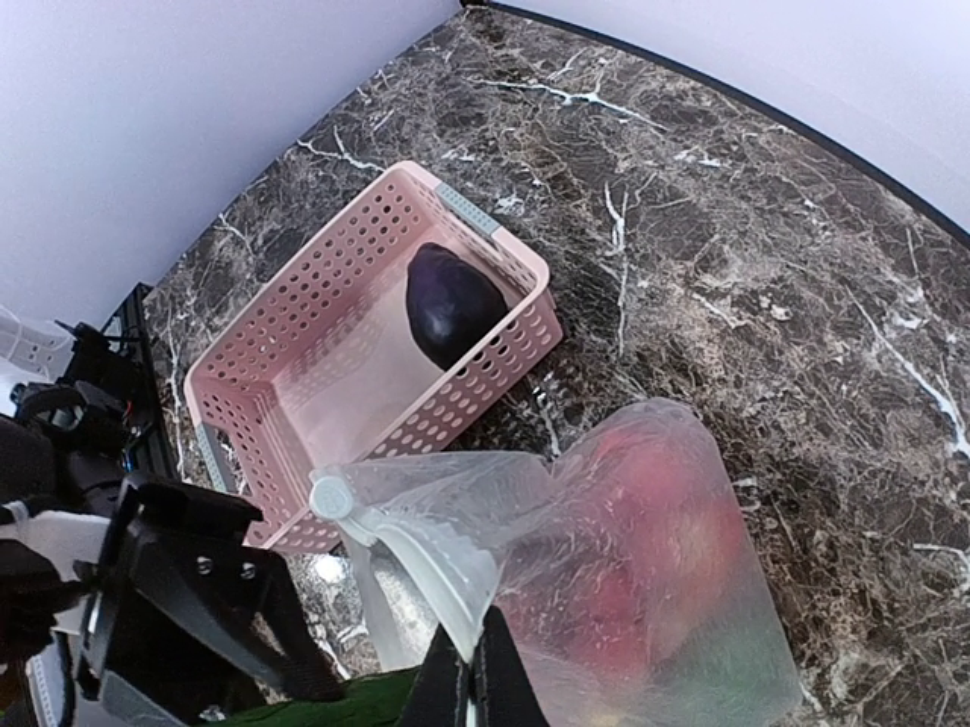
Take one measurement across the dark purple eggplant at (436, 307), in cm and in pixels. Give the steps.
Actual size ≈ 6.6 cm
Edges: (412, 332), (475, 269)
Apparent size = √((475 − 412)² + (332 − 269)²) = 89 px
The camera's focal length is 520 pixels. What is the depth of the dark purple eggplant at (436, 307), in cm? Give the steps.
Distance from the camera = focal length × actual size ÷ apparent size = 520 × 6.6 ÷ 89 = 38.6 cm
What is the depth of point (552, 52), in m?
0.549
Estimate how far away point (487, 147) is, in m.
0.519
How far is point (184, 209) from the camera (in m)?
0.707
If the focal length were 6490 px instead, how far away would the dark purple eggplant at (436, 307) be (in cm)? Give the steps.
Distance from the camera = focal length × actual size ÷ apparent size = 6490 × 6.6 ÷ 89 = 481.3 cm
